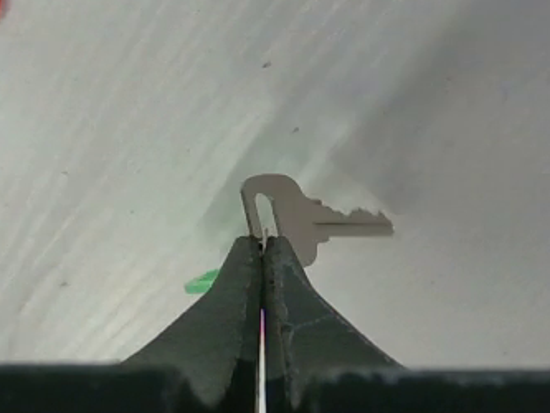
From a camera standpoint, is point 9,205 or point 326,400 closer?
point 326,400

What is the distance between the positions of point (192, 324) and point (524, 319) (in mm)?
147

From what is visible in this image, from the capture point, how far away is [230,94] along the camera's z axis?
0.572 ft

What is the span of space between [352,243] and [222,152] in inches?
1.92

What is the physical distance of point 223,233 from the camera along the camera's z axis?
0.20 meters

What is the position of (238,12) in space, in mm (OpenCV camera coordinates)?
(-9, -49, 161)

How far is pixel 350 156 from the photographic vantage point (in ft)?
0.59

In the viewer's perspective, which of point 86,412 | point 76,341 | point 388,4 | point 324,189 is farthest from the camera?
point 76,341

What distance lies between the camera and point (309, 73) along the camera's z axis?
16.9 centimetres

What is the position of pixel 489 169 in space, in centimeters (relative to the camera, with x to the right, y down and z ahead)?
(6.0, -1.0, 17.8)

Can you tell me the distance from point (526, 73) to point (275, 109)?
66 millimetres

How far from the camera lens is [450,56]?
162 millimetres

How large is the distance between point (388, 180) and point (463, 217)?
2.5 cm

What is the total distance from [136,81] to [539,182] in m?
0.12

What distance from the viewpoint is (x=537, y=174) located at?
178 mm

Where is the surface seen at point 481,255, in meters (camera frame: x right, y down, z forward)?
(0.062, 0.015, 0.195)

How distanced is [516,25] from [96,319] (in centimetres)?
16.4

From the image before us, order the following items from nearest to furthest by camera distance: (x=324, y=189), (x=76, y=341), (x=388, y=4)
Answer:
(x=388, y=4), (x=324, y=189), (x=76, y=341)

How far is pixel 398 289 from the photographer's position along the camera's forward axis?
0.674ft

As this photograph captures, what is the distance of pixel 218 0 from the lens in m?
0.16

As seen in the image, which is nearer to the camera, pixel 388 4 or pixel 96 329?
pixel 388 4

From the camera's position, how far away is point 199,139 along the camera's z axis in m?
0.18

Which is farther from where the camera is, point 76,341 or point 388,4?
point 76,341
